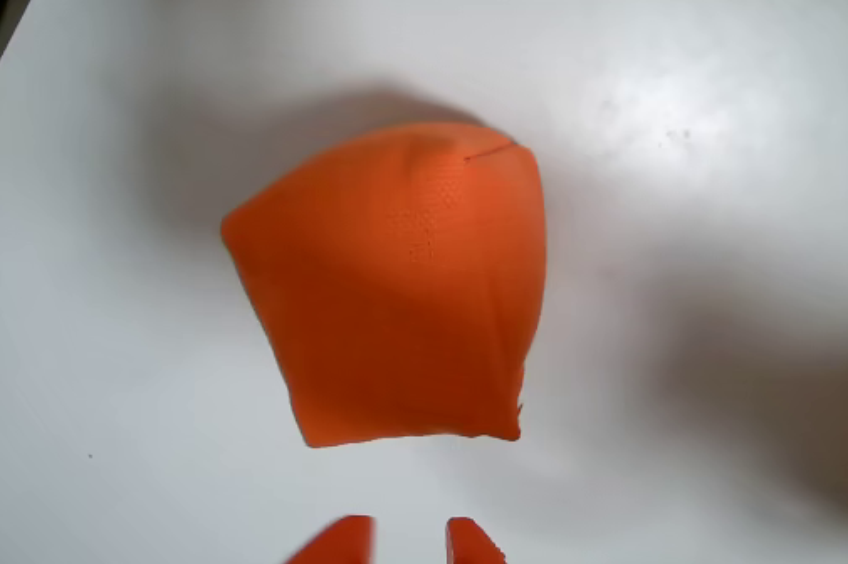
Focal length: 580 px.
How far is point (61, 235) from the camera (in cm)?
20.2
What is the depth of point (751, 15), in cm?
14.0
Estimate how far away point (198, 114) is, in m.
0.18
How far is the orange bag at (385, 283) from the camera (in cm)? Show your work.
Actual size ≈ 6.2 cm
Endpoints: (379, 131), (392, 437)
Size in the image = √((392 − 379)² + (437 − 131)²) = 306 px
Distance = focal length × actual size ÷ size in the image = 580 × 6.2 ÷ 306 = 11.8 cm
